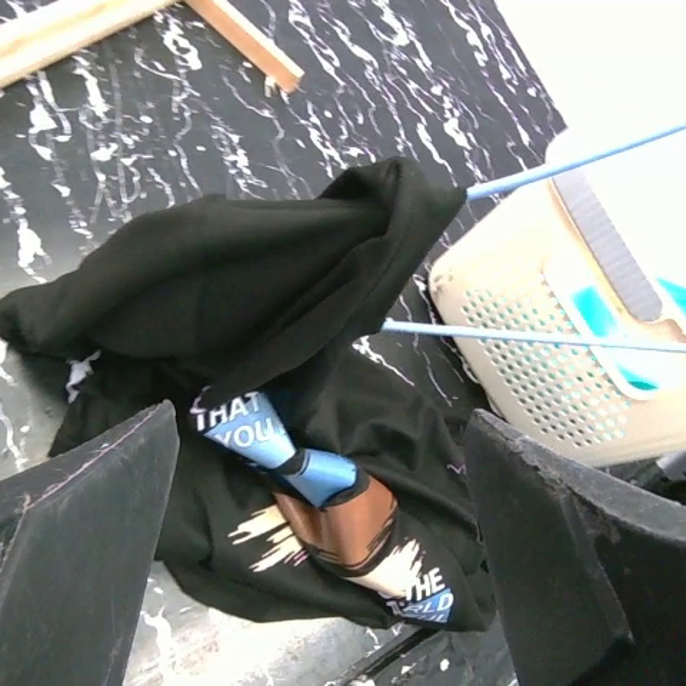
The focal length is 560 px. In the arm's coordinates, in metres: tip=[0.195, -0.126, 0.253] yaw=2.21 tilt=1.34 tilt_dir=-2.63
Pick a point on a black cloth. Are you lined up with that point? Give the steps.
Black cloth: at (227, 296)
Going straight down, the gripper lands at: (139, 525)
Gap right in the image ≈ -0.007 m, ignoring height (the point only appears right of the landing spot because of the viewpoint)
Gap up in the image ≈ 0.071 m
Image right, in the arm's axes = (cos(yaw), sin(yaw)) = (cos(2.21), sin(2.21)) = (-0.597, 0.803)
Image up, in the arm's axes = (-sin(yaw), cos(yaw)) = (-0.803, -0.597)
Move = gap right × image right + gap up × image up = -0.007 × (-0.597, 0.803) + 0.071 × (-0.803, -0.597) = (-0.053, -0.048) m
Target = tip + move = (0.195, -0.126) + (-0.053, -0.048) = (0.142, -0.174) m
Distance to move = √((-0.053)² + (-0.048)²) = 0.072 m
Lined up (within 0.02 m)? 0.072 ≥ 0.02, so no
